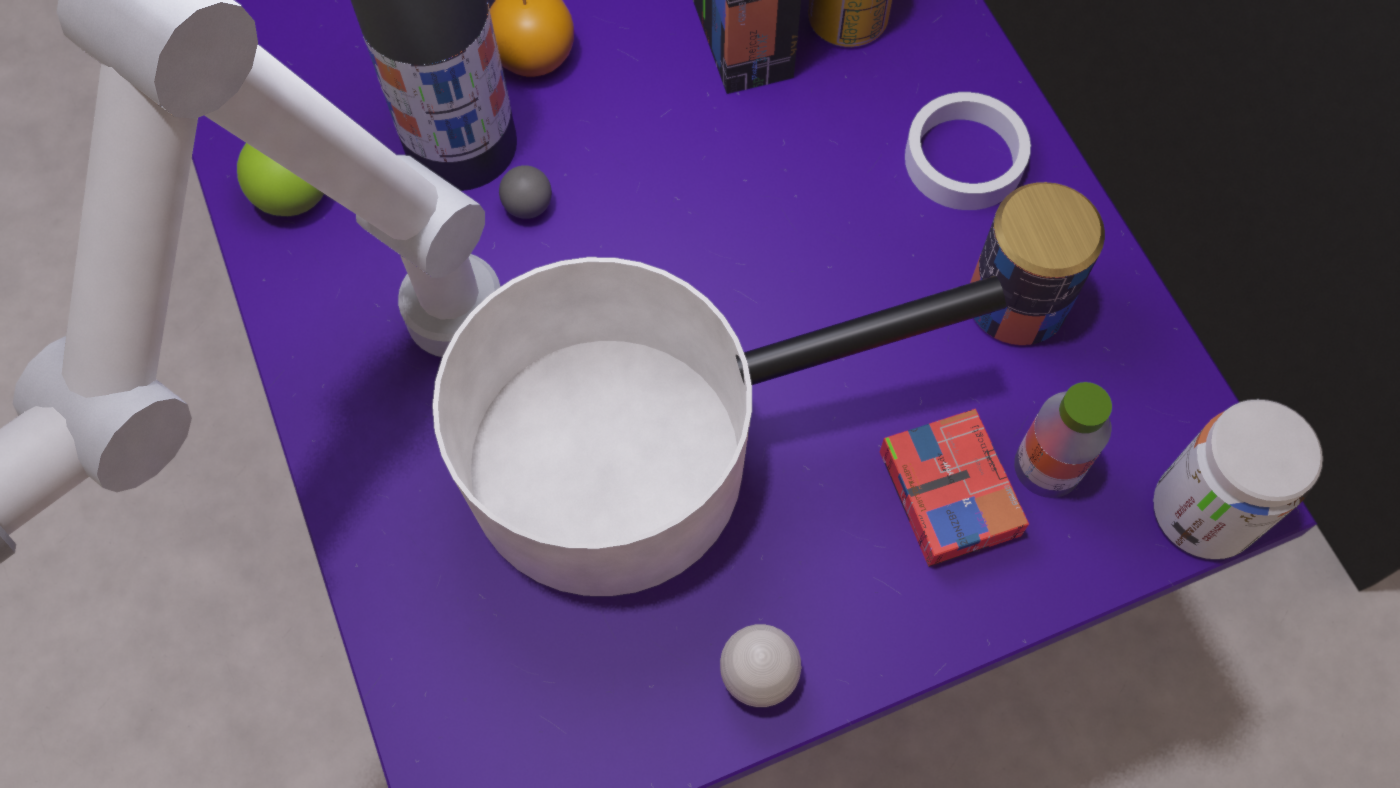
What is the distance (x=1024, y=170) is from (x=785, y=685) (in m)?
0.46

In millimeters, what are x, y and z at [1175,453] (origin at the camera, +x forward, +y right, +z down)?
(952, 336, 42)

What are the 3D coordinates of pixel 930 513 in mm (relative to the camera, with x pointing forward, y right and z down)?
(906, 155, 80)

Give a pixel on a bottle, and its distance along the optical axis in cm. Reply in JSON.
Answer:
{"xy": [1064, 440], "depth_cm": 86.5}

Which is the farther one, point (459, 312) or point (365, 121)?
point (365, 121)

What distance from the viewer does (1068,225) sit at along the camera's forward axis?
902 mm

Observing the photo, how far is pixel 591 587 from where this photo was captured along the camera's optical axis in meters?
0.89

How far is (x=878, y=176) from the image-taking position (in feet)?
3.44

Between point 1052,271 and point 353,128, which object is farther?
point 1052,271

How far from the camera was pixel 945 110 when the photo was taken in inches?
41.49

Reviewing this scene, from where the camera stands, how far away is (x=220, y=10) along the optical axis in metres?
0.57

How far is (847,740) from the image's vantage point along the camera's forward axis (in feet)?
4.81

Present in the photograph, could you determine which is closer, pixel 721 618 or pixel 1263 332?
pixel 721 618

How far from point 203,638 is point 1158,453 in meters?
1.07

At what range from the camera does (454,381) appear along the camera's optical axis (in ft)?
2.89

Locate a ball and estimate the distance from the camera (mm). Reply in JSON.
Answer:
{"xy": [525, 192], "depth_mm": 1001}

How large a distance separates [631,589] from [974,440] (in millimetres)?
256

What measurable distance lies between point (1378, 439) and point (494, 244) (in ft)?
3.12

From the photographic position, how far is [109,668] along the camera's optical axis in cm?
150.1
